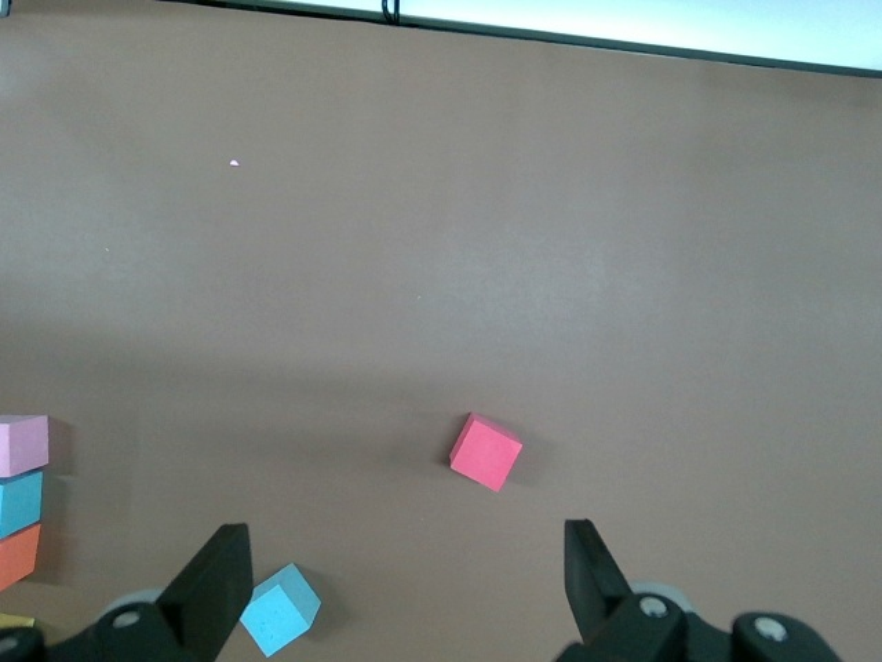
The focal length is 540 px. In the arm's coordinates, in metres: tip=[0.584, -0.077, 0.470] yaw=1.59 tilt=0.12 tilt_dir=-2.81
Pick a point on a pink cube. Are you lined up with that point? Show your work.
Pink cube: pixel (485, 451)
Spot straight below the gripper: (446, 381)
Gap right in the image ≈ 0.044 m
Gap up in the image ≈ -0.071 m
Image right, in the arm's axes = (cos(yaw), sin(yaw)) = (cos(1.59), sin(1.59)) = (-0.019, 1.000)
Image up, in the arm's axes = (-sin(yaw), cos(yaw)) = (-1.000, -0.019)
Move = gap right × image right + gap up × image up = 0.044 × (-0.019, 1.000) + (-0.071) × (-1.000, -0.019) = (0.070, 0.045) m
New position = tip + move = (0.584, -0.077) + (0.070, 0.045) = (0.654, -0.032) m
Length of the move = √(0.070² + 0.045²) = 0.083 m
Lined up (within 0.02 m)? 0.083 ≥ 0.02, so no
